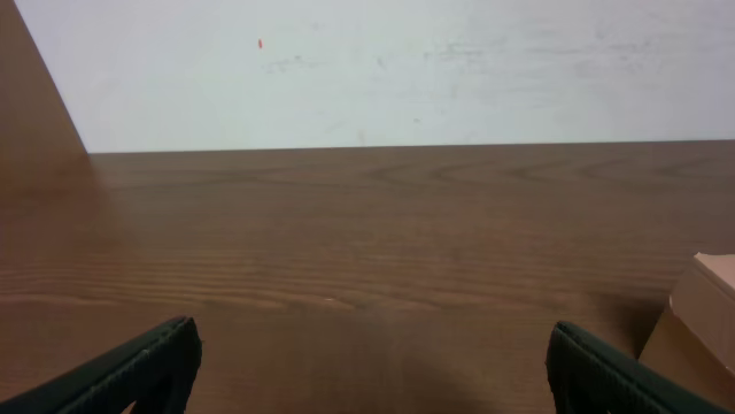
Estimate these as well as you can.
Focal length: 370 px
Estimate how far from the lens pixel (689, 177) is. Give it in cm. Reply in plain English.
The camera depth at pixel (689, 177) is 48.4 cm.
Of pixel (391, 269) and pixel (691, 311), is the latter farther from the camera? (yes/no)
no
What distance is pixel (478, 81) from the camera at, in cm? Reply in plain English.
As far as I can tell, pixel (478, 81) is 54.0 cm from the camera.
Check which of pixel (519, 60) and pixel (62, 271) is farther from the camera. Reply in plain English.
For pixel (519, 60) versus pixel (62, 271), the deeper object is pixel (519, 60).
